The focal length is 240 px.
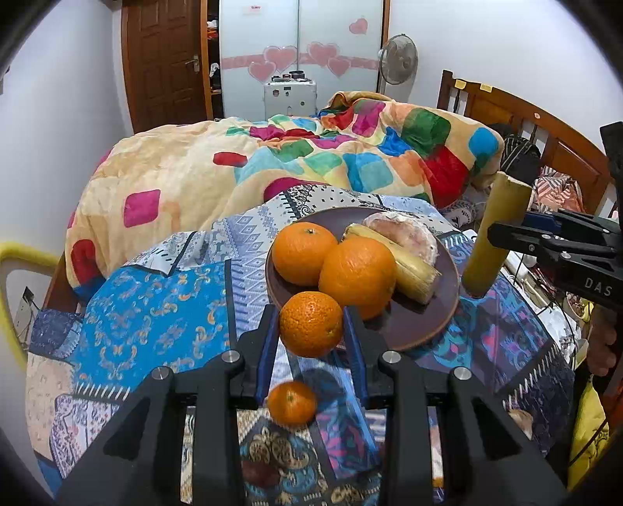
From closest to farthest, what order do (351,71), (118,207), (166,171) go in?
(118,207), (166,171), (351,71)

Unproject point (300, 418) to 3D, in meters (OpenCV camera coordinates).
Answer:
(-0.007, 0.107, 0.126)

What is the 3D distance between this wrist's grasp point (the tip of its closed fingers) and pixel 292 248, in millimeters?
81

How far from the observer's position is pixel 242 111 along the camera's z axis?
1610mm

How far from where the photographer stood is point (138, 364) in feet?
0.520

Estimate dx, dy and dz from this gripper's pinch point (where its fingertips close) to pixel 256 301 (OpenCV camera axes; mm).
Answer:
(-52, 13, 87)

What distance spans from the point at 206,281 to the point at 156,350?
0.299ft

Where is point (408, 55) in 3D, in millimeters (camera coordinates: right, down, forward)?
(679, -1387, 1167)

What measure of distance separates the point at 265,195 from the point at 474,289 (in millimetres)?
338

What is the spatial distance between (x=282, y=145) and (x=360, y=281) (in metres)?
0.579

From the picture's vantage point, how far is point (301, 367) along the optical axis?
0.172 metres

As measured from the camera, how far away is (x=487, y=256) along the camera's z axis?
152 mm

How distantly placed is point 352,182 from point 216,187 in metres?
0.286

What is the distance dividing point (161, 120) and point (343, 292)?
103.92 inches

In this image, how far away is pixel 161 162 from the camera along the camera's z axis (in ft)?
1.604

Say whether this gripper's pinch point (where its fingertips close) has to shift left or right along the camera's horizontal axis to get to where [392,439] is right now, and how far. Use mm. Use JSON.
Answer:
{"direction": "right", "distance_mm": 21}

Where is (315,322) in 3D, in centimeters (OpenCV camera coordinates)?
(0.2, 3.4, 11.1)

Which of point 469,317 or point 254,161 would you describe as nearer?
point 469,317

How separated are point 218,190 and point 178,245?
0.137m

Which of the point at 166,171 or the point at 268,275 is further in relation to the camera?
the point at 166,171

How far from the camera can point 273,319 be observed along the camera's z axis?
0.349 feet

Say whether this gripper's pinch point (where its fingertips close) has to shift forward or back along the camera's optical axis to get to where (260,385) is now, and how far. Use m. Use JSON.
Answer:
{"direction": "back", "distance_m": 0.061}

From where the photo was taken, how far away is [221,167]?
0.468 metres

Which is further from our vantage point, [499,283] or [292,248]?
[499,283]

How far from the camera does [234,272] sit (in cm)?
24.3

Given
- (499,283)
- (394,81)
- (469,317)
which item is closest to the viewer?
(469,317)

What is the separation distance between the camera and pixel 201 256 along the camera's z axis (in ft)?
1.186
